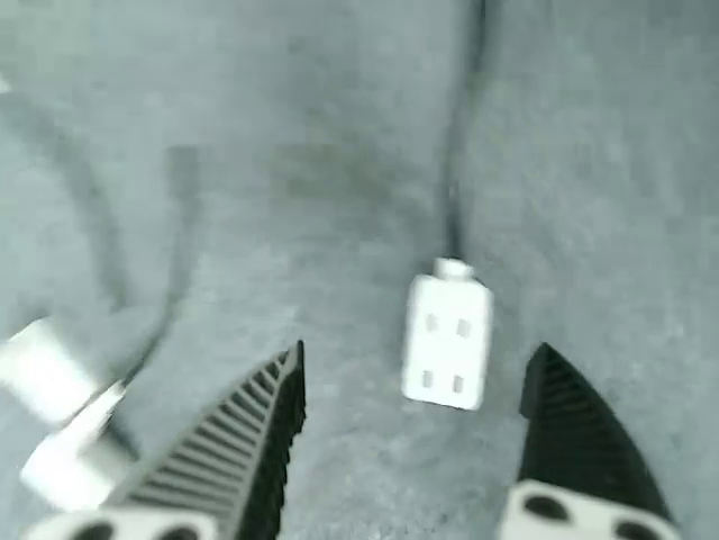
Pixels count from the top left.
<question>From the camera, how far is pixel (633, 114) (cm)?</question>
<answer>19.9 cm.</answer>
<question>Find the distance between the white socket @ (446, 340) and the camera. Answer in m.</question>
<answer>Looks like 0.207 m.</answer>
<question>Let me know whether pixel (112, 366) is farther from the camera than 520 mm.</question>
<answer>No</answer>
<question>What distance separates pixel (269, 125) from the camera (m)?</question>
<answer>Roughly 0.239 m.</answer>
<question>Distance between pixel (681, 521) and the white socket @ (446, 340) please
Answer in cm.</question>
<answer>My estimate is 12.1 cm.</answer>
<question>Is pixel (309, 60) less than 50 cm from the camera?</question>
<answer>Yes</answer>
